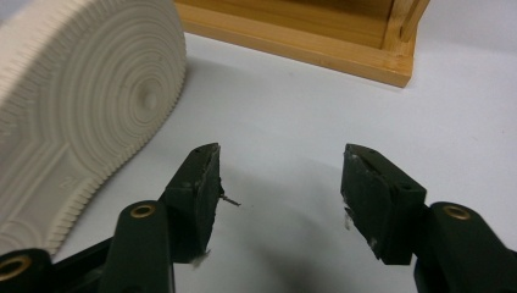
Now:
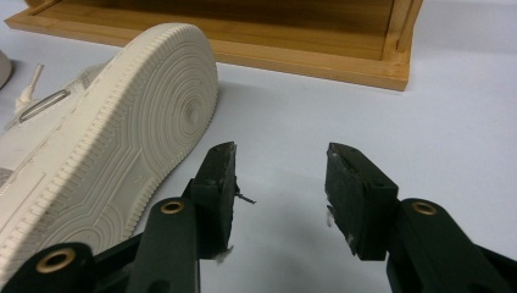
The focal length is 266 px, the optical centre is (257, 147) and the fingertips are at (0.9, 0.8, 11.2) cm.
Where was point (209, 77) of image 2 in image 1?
[173, 51]
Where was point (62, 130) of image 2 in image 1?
out of view
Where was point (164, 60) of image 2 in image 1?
[101, 22]
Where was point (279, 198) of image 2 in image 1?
[270, 200]
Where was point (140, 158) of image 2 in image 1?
[67, 154]
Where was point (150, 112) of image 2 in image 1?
[81, 95]
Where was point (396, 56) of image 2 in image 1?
[399, 46]
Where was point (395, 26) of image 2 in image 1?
[400, 9]
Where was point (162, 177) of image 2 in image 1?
[104, 177]
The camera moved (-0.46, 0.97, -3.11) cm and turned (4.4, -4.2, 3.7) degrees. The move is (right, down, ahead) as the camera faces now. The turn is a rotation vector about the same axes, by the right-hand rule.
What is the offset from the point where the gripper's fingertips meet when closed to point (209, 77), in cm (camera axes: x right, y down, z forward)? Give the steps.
In image 1: (173, 51)
Lens distortion: small
Corrected for the turn = (173, 51) rotated by (-4.4, 4.2, -3.7) degrees = (191, 80)
Disparity in x = 191 - 209 = -18 px
Pixels from centre = 191 - 257 = -66 px
Depth = (focal length × move right - pixels from centre × move ahead) / disparity = (266 × (-0.46) - (-66) × (-3.11)) / (-18) = (-122.36 - 205.26) / (-18) = -327.62 / (-18) = 18.2 cm
Right of the camera = (x - centre x) × depth / focal length = (209 - 257) × 18.2 / 266 = -3.3 cm
Down from the camera = (y - centre y) × depth / focal length = (77 - 147) × 18.2 / 266 = -4.8 cm
Offset = (right, down, depth) - fingertips = (-3.3, -4.8, 18.2) - (0.9, 0.8, 11.2) = (-4.2, -5.6, 7.0) cm
Between the fingers? no
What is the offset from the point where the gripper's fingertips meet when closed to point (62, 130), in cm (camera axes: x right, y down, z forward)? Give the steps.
In image 1: out of view, so can't triangulate
Depth ≈ 10.9 cm
Right of the camera = (x - centre x) × depth / focal length = (62 - 257) × 10.9 / 266 = -8.0 cm
Down from the camera = (y - centre y) × depth / focal length = (130 - 147) × 10.9 / 266 = -0.7 cm
Offset = (right, down, depth) - fingertips = (-8.0, -0.7, 10.9) - (0.9, 0.8, 11.2) = (-8.9, -1.5, -0.3) cm
Between the fingers? no
